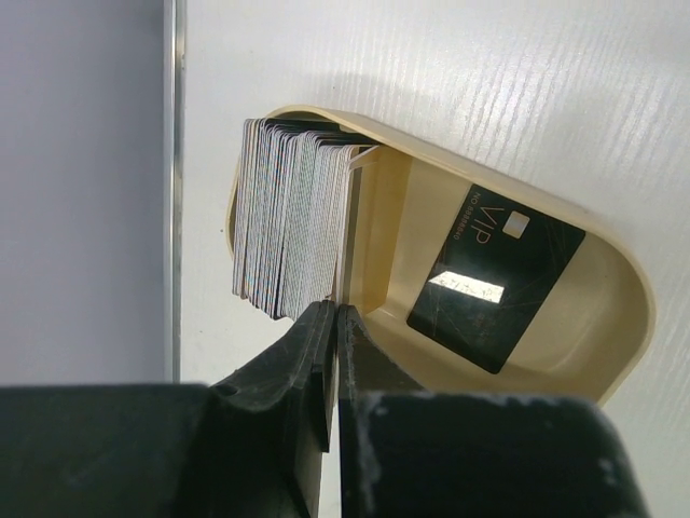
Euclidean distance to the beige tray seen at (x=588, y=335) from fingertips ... 12.2 centimeters.
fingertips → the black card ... 9.2 centimeters.
